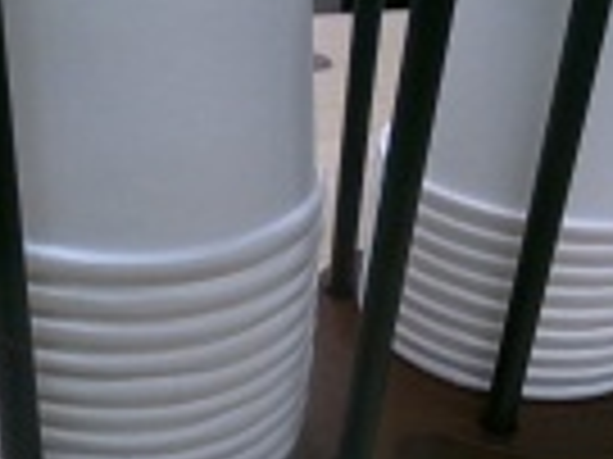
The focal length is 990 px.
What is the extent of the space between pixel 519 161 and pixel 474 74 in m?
0.02

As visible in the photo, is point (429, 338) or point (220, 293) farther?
point (429, 338)

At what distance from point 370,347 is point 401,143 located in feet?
0.13

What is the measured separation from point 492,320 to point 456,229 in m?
0.02

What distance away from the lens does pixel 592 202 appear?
0.20 metres

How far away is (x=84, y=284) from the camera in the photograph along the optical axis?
154 mm

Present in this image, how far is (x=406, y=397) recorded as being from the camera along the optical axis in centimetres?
21.8

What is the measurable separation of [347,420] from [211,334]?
0.04 m

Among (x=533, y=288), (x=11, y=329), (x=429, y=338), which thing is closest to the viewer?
(x=11, y=329)

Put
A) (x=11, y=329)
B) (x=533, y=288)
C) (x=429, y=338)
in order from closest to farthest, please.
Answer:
(x=11, y=329) < (x=533, y=288) < (x=429, y=338)

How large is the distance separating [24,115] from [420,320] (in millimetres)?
109

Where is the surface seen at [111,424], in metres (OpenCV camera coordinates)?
(-0.033, 0.033, 0.164)

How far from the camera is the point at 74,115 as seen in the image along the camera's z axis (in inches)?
5.75

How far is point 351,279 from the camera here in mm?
257

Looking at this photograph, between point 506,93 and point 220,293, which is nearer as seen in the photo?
point 220,293

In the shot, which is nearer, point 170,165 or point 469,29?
point 170,165

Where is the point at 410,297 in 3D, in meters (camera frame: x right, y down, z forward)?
(0.023, 0.016, 0.224)

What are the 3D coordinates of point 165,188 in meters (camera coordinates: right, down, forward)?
(-0.022, -0.006, 0.152)

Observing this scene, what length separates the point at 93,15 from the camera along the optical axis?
0.465 ft

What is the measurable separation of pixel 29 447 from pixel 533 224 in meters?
0.10

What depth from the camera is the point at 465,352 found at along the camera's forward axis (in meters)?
0.22

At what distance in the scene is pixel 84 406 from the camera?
0.16 m

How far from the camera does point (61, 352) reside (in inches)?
6.24
